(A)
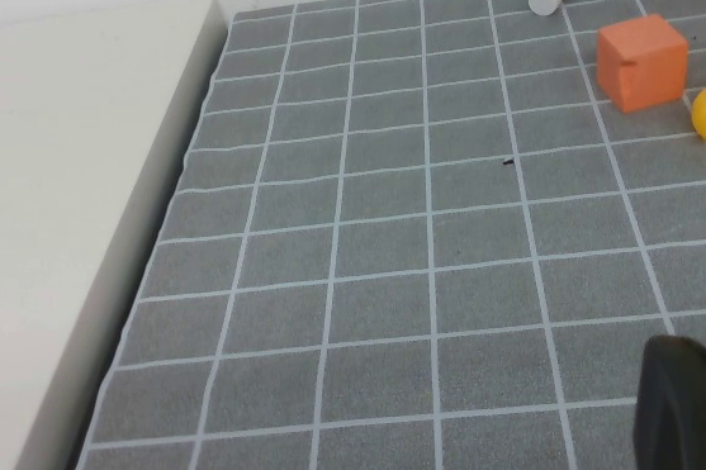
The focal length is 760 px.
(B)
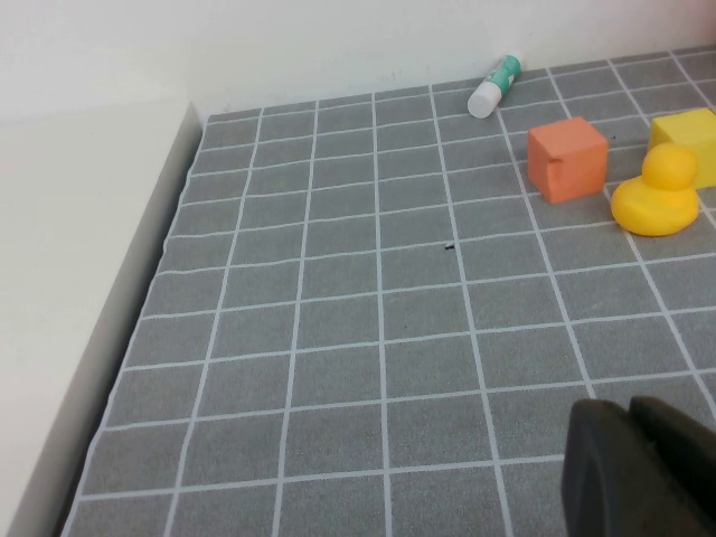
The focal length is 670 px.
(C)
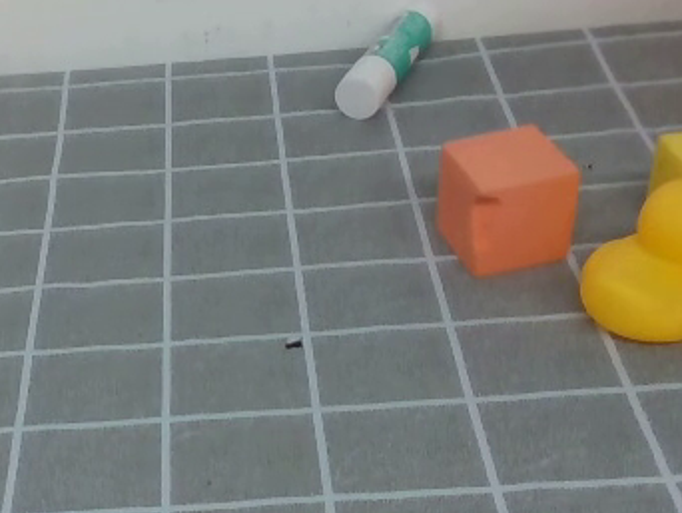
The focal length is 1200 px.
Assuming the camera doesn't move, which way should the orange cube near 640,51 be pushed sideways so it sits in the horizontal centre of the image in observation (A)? left
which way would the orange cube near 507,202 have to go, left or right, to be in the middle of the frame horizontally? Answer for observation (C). left
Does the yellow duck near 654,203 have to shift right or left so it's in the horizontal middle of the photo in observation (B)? left
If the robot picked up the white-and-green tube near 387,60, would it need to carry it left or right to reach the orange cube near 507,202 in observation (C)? right
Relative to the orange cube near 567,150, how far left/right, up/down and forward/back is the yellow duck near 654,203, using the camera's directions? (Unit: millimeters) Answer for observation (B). right: 43; down: 38; back: 29
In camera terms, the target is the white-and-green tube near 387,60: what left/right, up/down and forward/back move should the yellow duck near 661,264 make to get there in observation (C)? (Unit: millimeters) left: 62; up: 115; forward: 164
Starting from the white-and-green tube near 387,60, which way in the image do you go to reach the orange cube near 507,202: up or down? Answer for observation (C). down
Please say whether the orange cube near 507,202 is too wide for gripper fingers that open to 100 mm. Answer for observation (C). No
